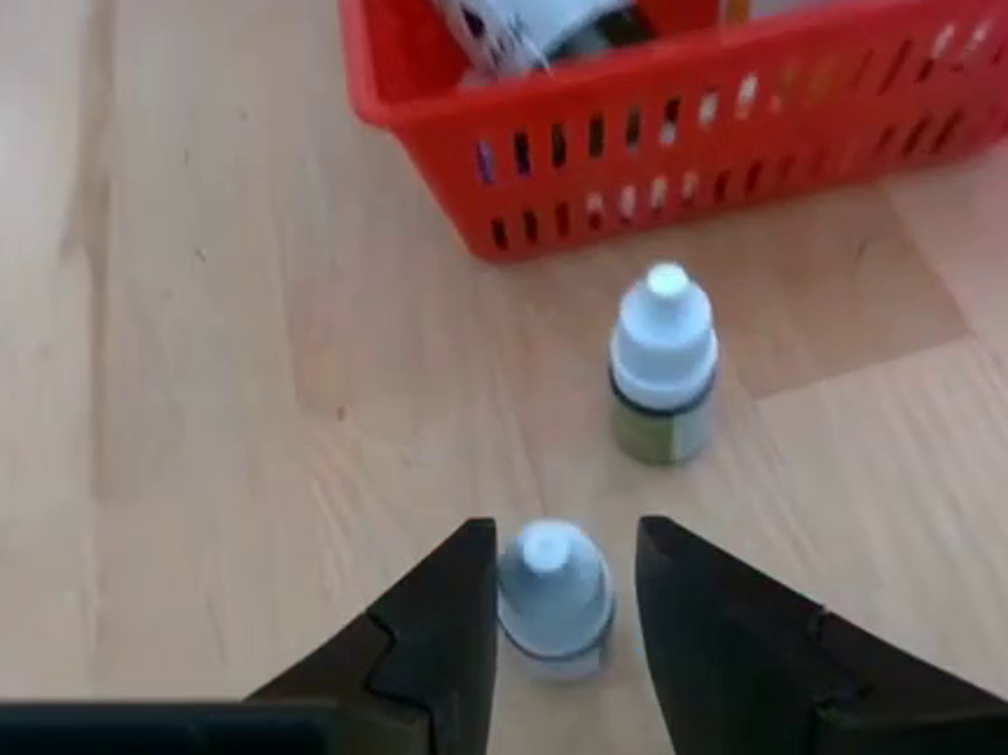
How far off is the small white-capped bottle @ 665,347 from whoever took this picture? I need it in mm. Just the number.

122

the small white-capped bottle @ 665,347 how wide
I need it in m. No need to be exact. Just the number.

0.02

